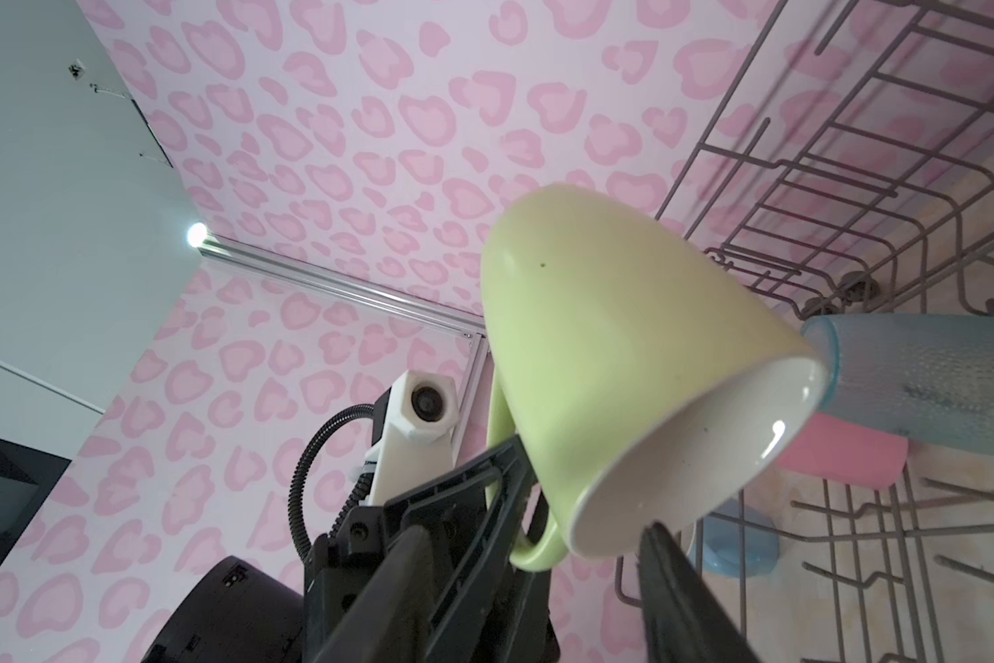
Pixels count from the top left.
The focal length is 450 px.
**From the wrist cam's point of view, where is the light-green mug at (660, 387) relative to the gripper's aim, horizontally and vertically? Use a full sentence.**
You point straight at the light-green mug at (660, 387) after moving 0.029 metres right and 0.028 metres up.

**gripper to the teal tumbler at (954, 381): go left or go right? Use a full sentence.**
Relative to the gripper, the teal tumbler at (954, 381) is on the right.

**Please report the distance between the lens and the light-green mug at (660, 387). Use a full sentence.**
The camera is separated from the light-green mug at (660, 387) by 0.096 metres.

**How far does the hand have to reach forward to get level with the teal tumbler at (954, 381)? Use a full sentence.**
Along the gripper's pointing direction, the teal tumbler at (954, 381) lies ahead of the fingertips by 0.137 metres.

